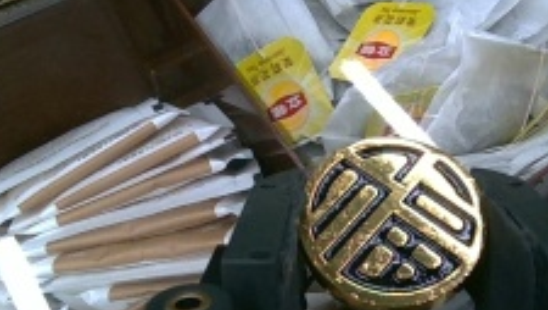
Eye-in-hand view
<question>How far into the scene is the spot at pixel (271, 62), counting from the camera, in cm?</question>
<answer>16.9 cm</answer>
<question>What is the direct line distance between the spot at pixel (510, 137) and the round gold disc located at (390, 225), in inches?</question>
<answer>3.1 in</answer>
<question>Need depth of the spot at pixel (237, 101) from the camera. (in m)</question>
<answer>0.179 m</answer>
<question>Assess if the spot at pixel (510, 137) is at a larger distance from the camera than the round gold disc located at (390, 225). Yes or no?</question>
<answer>yes</answer>
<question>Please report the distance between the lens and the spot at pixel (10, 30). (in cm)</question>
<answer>16.6 cm</answer>
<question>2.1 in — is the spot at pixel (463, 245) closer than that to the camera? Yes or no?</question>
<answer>no</answer>
